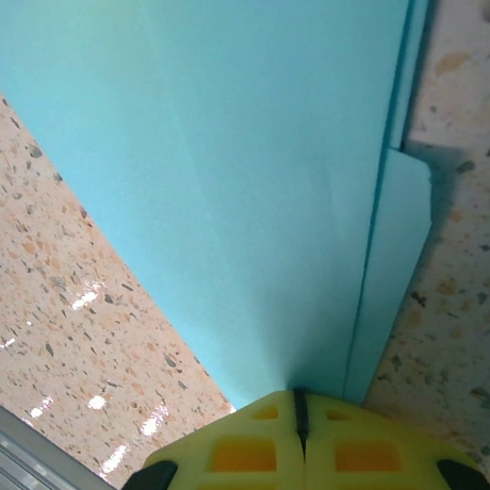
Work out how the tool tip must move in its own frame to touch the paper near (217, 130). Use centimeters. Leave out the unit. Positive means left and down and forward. [+1.6, -6.1, +0.5]
